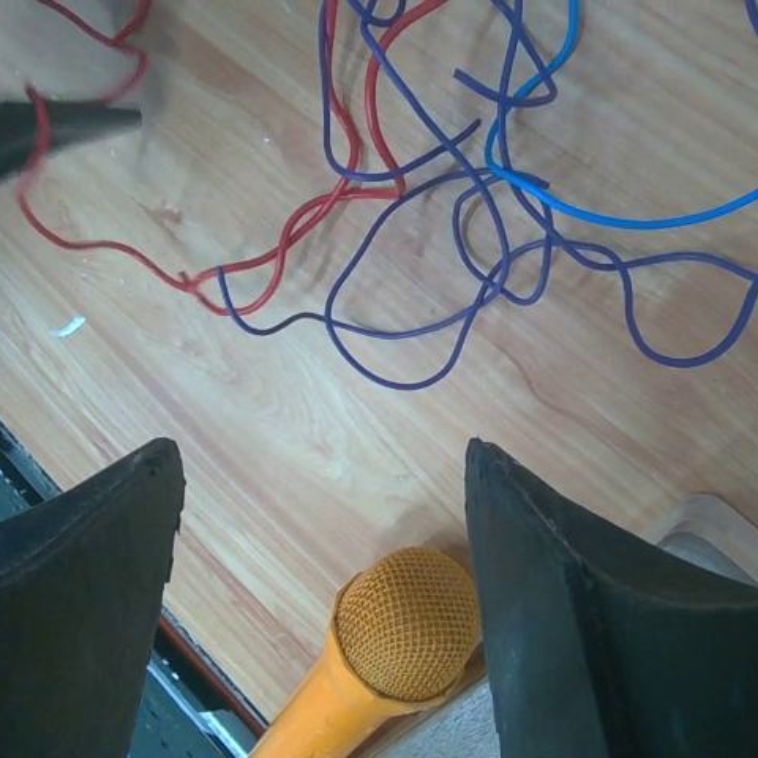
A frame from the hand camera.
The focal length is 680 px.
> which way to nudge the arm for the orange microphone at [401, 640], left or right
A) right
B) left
A) right
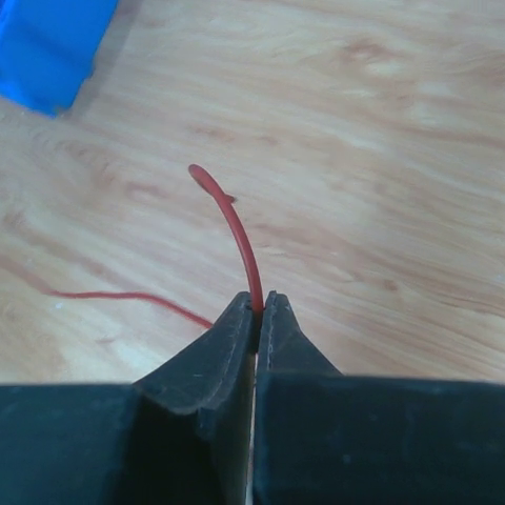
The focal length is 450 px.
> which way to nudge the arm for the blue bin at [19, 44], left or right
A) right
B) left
B) left
